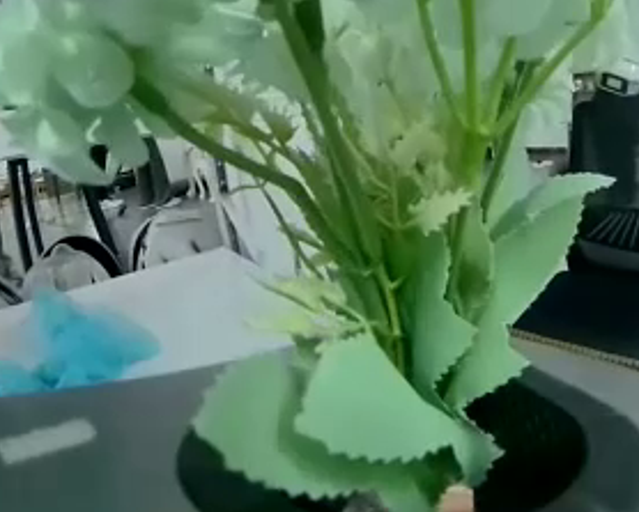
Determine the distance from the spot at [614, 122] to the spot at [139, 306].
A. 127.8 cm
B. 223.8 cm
A.

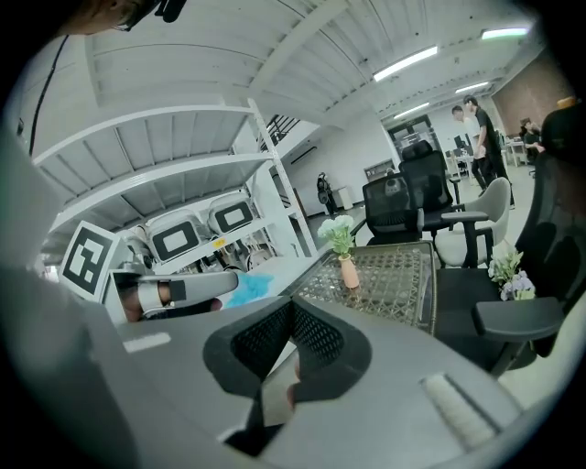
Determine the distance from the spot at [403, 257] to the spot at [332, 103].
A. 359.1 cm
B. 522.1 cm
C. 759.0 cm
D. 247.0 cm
A.

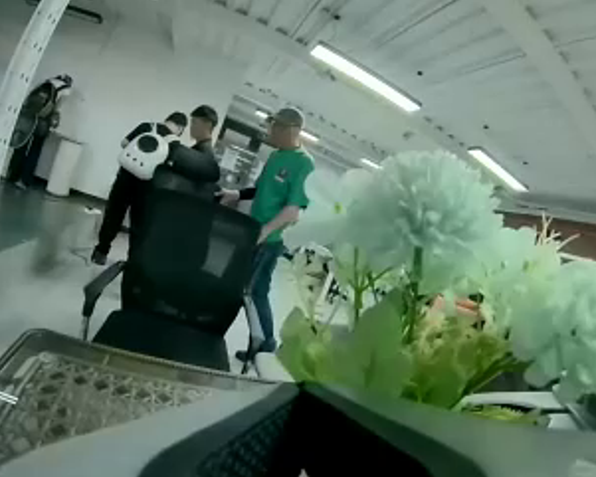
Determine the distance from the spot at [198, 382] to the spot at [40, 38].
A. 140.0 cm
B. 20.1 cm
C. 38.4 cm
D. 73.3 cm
D.

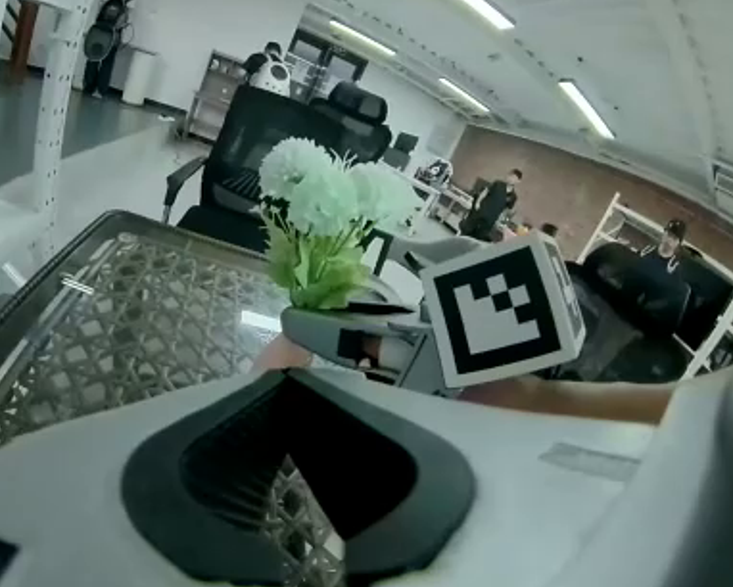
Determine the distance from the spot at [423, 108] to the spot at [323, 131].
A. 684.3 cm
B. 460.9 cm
B.

